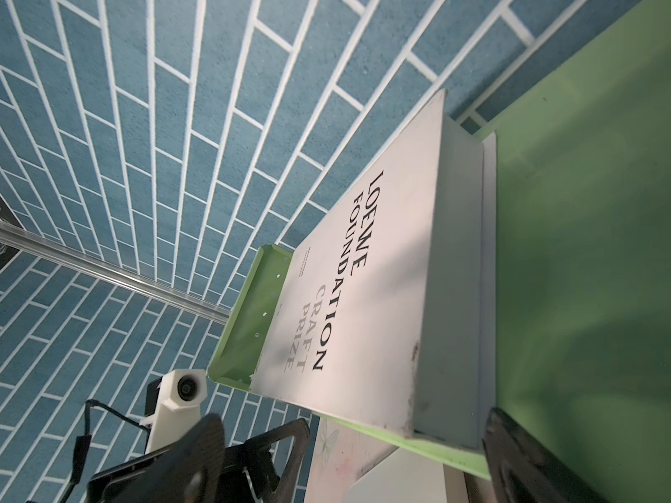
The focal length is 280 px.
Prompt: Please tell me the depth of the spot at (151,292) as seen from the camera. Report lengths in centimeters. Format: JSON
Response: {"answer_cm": 78.5}

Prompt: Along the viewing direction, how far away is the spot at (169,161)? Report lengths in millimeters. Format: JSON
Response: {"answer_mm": 421}

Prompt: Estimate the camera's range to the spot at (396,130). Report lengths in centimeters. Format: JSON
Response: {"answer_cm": 31.2}

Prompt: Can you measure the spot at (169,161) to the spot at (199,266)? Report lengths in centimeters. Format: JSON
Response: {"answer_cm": 30.0}

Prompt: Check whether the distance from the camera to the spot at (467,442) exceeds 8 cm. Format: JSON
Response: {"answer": true}

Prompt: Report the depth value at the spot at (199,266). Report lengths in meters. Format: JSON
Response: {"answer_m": 0.667}

